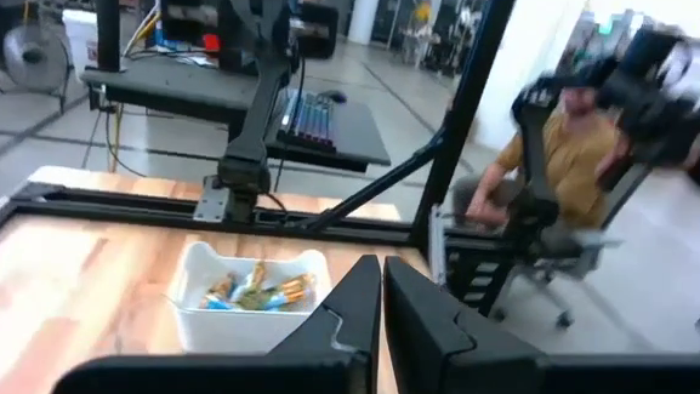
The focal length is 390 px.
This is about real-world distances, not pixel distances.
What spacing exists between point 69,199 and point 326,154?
0.560m

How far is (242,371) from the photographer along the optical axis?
0.034m

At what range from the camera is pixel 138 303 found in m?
0.536

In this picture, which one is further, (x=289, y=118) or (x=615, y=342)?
(x=615, y=342)

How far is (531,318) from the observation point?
200.3cm

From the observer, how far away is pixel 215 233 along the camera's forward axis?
28.25 inches

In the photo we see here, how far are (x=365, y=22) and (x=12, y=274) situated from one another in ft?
17.428

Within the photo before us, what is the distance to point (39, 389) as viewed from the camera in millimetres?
406

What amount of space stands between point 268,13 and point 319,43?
70 millimetres

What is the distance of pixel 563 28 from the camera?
10.975ft

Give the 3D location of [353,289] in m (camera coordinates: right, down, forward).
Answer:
(0.001, 0.019, 0.082)

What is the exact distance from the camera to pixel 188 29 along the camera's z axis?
0.440m

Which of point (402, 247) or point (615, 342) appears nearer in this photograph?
point (402, 247)

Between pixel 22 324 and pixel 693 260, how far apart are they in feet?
13.047

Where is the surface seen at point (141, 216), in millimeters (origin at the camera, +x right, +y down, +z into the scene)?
(-373, 35, 693)

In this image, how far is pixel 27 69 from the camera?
10.116 ft

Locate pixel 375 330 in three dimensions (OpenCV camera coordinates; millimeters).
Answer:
(4, 23, 67)

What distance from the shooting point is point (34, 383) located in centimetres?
41.0

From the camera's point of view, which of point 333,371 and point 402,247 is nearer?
point 333,371

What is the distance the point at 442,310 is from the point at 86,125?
354.7 cm

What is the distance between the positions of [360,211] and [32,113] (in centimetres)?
320.0

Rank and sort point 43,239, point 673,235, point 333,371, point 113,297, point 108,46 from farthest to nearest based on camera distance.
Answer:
point 673,235 → point 108,46 → point 43,239 → point 113,297 → point 333,371

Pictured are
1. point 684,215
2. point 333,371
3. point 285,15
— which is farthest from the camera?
point 684,215
